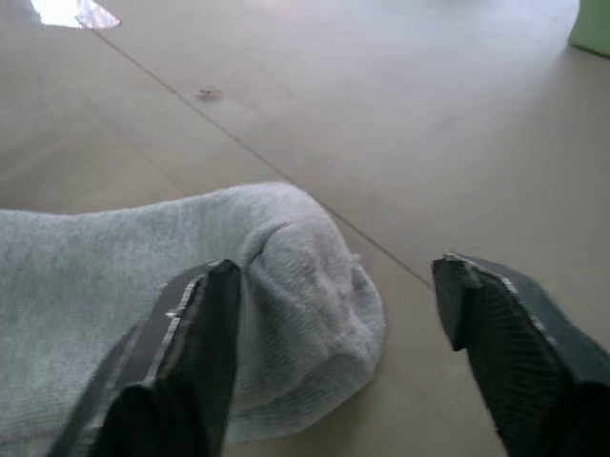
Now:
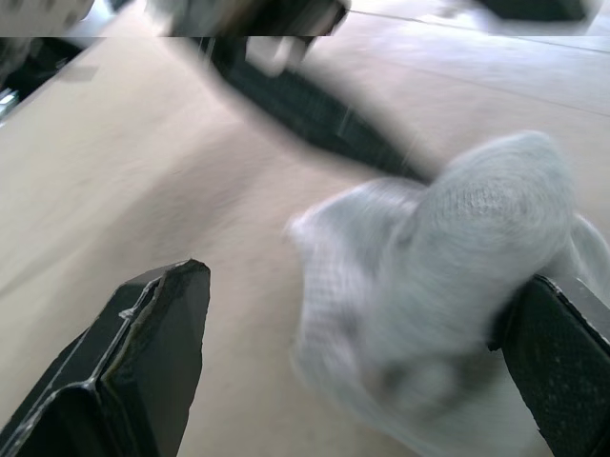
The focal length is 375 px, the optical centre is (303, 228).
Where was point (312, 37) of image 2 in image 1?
out of view
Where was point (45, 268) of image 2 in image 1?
out of view
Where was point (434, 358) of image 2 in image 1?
moved
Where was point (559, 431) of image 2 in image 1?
on the gripper
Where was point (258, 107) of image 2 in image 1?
moved
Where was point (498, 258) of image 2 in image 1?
moved
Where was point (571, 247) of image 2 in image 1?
moved
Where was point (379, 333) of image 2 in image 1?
moved
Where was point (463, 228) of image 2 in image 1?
moved
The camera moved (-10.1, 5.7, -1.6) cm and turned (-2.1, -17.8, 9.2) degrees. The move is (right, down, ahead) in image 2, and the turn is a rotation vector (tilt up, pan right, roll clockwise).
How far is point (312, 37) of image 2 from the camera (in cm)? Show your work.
Match in image 1: out of view, so can't triangulate
Depth by eye ~ 12.8 cm
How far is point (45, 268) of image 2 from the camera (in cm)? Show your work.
Match in image 1: out of view, so can't triangulate
Depth by eye ~ 25.2 cm
